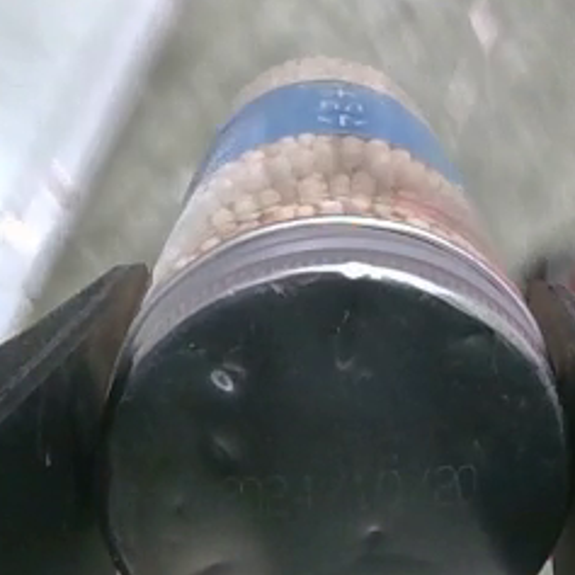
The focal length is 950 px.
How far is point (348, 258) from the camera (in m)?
0.106
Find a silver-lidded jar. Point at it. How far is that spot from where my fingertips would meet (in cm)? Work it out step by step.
Where the fingertips would meet: pixel (349, 301), depth ≈ 14.9 cm
Silver-lidded jar: pixel (333, 454), depth ≈ 10.9 cm
Ahead = object depth - fingertip depth = 10.9 - 14.9 = -4.0 cm
Right of the fingertips ≈ 0.0 cm
Down from the fingertips ≈ 1.3 cm
Straight-line distance = sqrt(ahead^2 + right^2 + down^2) = sqrt((-4.0)^2 + 0.0^2 + 1.3^2) = 4.2 cm
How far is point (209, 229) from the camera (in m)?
0.125
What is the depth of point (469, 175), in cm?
50.8
